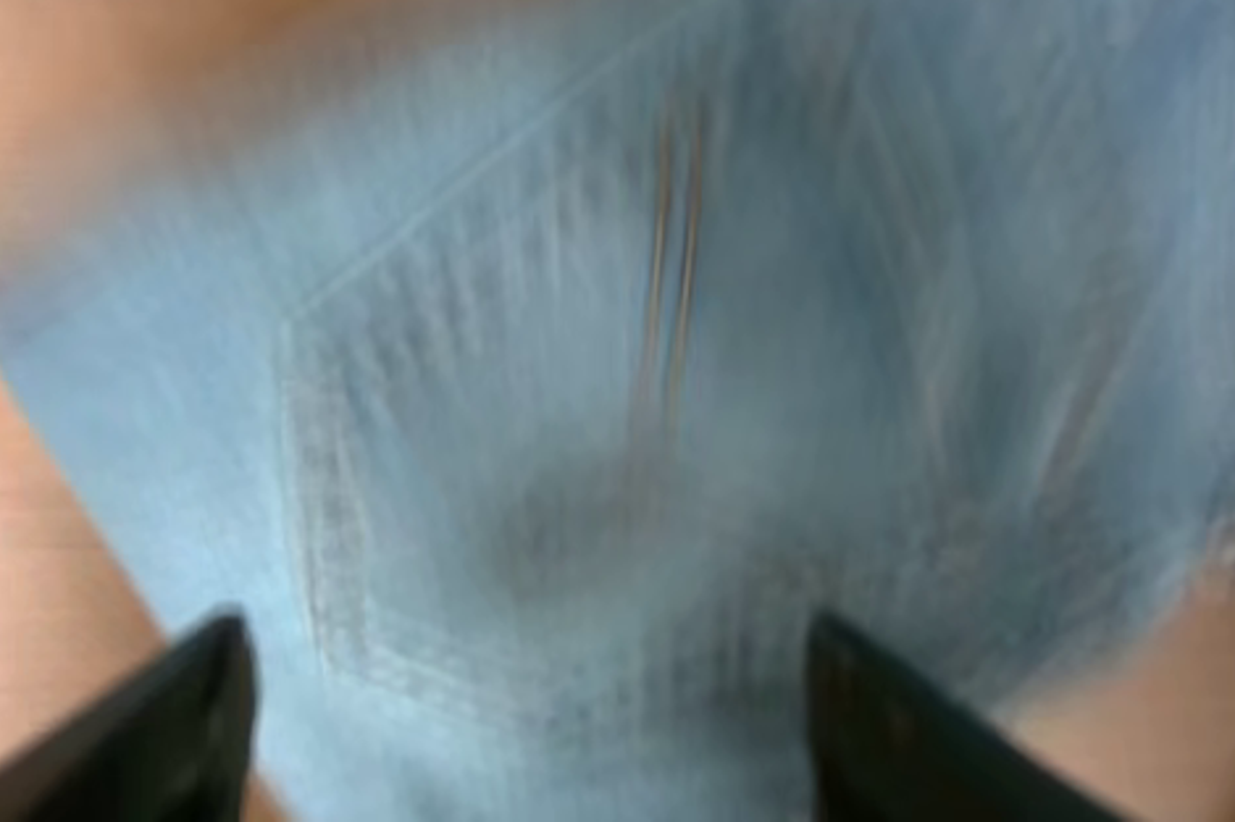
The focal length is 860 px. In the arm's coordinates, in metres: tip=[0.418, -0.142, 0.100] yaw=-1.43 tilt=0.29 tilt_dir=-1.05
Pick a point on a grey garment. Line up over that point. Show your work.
Grey garment: at (739, 274)
Where the gripper would land: (407, 342)
Gap right in the image ~ 0.083 m
Gap up in the image ~ 0.009 m
Image right, in the arm's axes = (cos(yaw), sin(yaw)) = (cos(-1.43), sin(-1.43)) = (0.140, -0.990)
Image up, in the arm's axes = (-sin(yaw), cos(yaw)) = (0.990, 0.140)
Move = gap right * image right + gap up * image up = 0.083 * (0.140, -0.990) + 0.009 * (0.990, 0.140) = (0.021, -0.081) m
New position = tip + move = (0.418, -0.142) + (0.021, -0.081) = (0.439, -0.223) m
Length of the move = sqrt(0.021**2 + (-0.081)**2) = 0.084 m
Lined up already (within 0.02 m)? 0.084 >= 0.02, so no
